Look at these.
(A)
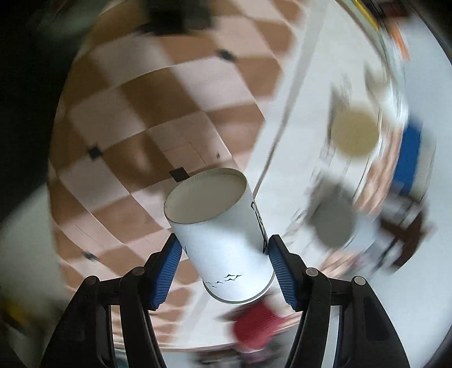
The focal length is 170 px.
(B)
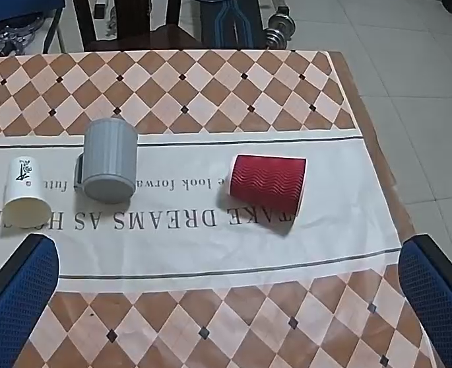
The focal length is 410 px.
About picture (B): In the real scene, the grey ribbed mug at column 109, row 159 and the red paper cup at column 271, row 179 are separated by two hundred thirty-three millimetres, point to point.
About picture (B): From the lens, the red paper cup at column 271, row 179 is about five hundred eighty-six millimetres away.
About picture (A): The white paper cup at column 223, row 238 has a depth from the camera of ninety millimetres.
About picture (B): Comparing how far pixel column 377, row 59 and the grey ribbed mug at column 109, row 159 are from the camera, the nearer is the grey ribbed mug at column 109, row 159.
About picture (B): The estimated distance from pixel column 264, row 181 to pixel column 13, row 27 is one thousand one hundred ninety-four millimetres.
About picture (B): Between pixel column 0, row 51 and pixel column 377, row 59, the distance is one thousand eight hundred fifty-eight millimetres.
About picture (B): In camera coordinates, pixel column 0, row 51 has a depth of one thousand one hundred seventy-four millimetres.
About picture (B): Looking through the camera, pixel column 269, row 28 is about one thousand nine hundred twenty-five millimetres away.
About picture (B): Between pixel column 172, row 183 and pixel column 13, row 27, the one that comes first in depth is pixel column 172, row 183.
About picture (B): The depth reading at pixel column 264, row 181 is five hundred eighty-seven millimetres.
